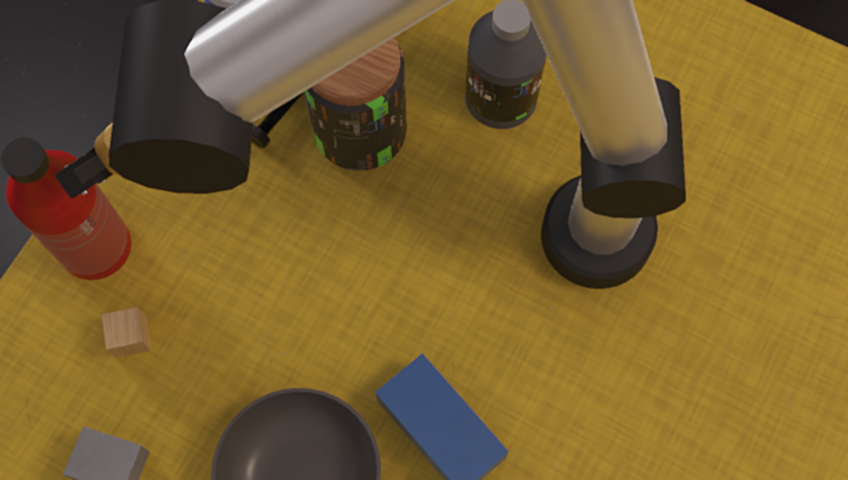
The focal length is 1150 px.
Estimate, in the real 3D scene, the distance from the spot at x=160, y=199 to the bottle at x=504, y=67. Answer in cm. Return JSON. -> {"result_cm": 32.0}
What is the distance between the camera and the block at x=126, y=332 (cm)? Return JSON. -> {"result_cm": 92.8}
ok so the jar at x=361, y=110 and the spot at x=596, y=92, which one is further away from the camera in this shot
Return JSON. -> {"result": "jar at x=361, y=110"}
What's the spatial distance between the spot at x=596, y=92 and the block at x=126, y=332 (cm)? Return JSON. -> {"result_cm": 45.6}
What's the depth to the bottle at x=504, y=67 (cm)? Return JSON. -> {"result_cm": 92.5}
